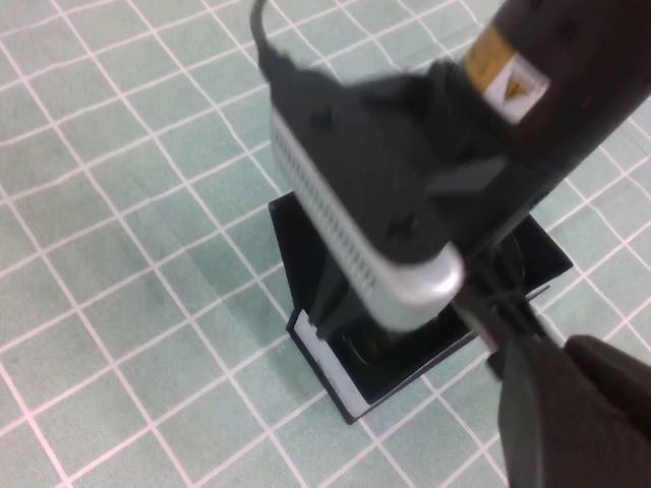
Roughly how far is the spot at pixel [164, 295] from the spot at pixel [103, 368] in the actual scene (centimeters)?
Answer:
5.3 cm
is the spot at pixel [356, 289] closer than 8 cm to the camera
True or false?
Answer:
False
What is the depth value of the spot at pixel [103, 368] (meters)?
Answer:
0.338 m
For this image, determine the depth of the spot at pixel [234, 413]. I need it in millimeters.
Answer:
341 mm
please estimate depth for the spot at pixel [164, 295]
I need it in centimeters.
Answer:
36.2 cm
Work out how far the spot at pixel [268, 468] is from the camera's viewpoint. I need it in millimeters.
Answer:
332 mm
